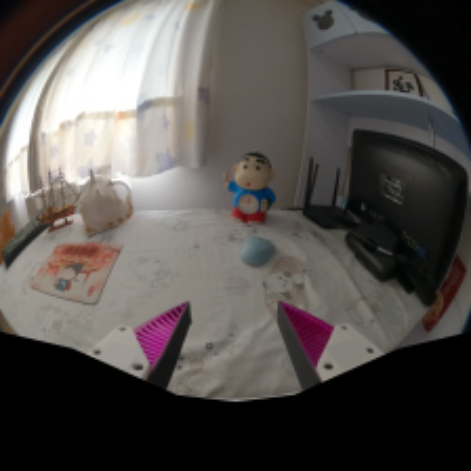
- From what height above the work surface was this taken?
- About 25.0 cm.
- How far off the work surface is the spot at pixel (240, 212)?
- About 3.1 cm.
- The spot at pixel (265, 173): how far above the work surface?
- About 16.2 cm.
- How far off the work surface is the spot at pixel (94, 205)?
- About 9.0 cm.
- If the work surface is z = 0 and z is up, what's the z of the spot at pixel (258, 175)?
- About 15.7 cm.
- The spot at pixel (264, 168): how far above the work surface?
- About 17.7 cm.
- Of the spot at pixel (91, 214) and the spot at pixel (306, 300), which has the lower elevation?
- The spot at pixel (306, 300).
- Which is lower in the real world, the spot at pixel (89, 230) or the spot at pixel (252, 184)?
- The spot at pixel (89, 230).
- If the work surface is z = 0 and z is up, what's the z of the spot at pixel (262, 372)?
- About 0.0 cm.
